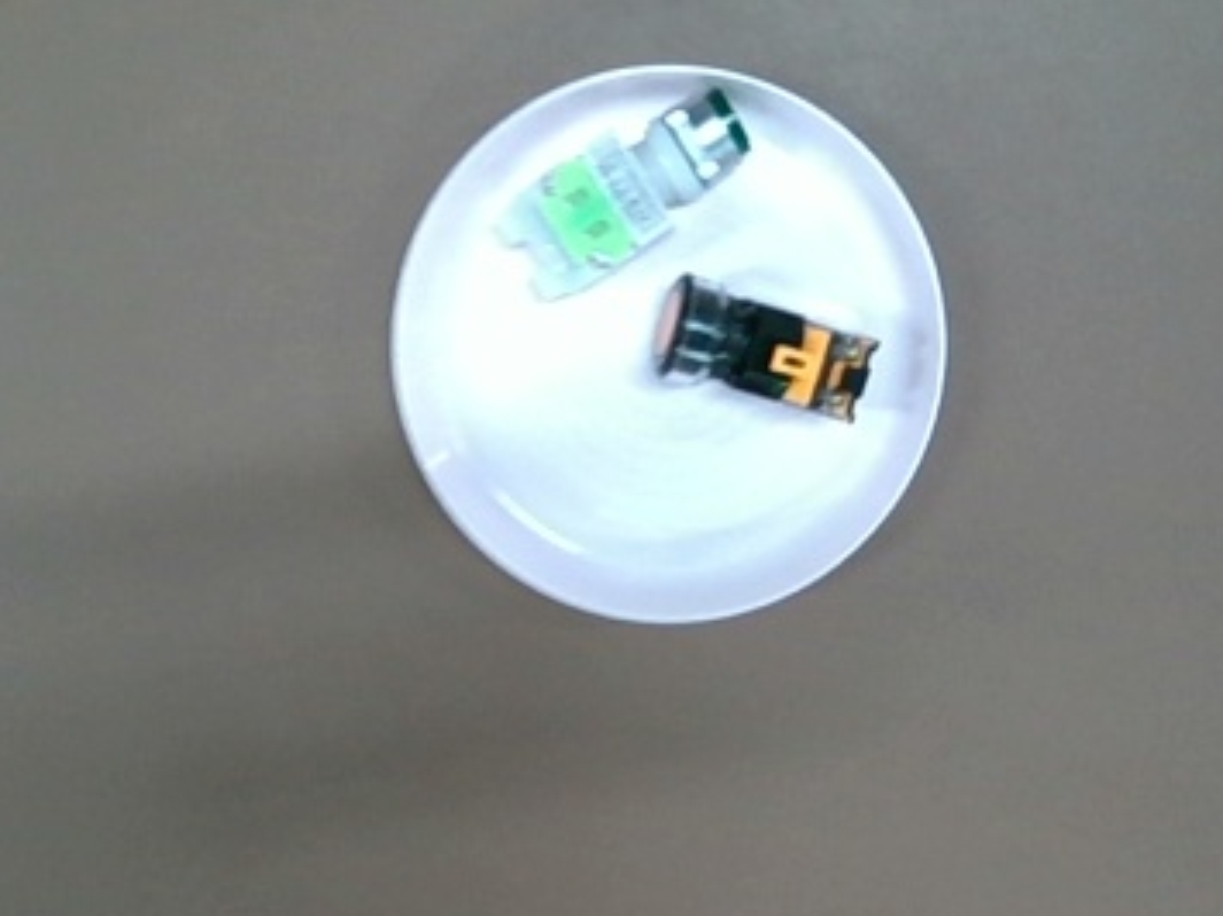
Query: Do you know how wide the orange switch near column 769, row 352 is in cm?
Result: 2.9
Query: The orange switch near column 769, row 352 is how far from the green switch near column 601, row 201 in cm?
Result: 7.2
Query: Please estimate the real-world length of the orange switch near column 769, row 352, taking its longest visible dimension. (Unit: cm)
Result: 6.8
